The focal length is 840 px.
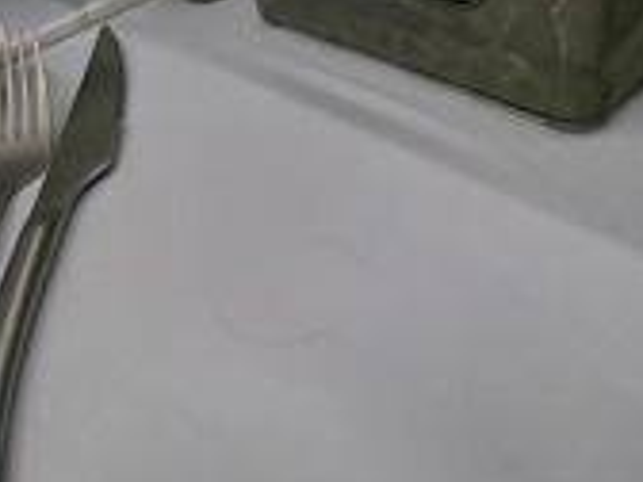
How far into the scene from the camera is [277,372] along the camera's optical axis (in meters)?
0.20

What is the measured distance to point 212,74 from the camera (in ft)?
1.00

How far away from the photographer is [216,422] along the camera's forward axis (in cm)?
18.7

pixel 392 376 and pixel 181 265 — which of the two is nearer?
pixel 392 376

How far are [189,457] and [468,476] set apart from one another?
6.1cm

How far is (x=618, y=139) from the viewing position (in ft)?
0.78

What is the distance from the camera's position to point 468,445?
0.562 ft

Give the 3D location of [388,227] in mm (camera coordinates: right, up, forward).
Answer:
(18, 3, 226)

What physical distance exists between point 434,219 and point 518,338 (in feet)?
0.15

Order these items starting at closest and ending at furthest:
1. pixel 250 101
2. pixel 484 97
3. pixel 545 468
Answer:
1. pixel 545 468
2. pixel 484 97
3. pixel 250 101

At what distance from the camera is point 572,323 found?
7.50 inches

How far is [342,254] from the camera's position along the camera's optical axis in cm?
22.2

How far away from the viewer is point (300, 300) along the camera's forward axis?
21.1cm

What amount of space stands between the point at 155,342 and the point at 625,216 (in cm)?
12.4

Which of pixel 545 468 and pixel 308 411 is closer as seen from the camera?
pixel 545 468

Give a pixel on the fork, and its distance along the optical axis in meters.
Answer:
[1, 154], 0.281 meters

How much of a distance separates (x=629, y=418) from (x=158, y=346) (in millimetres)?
111

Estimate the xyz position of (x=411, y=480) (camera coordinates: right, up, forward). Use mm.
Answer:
(18, -49, 167)
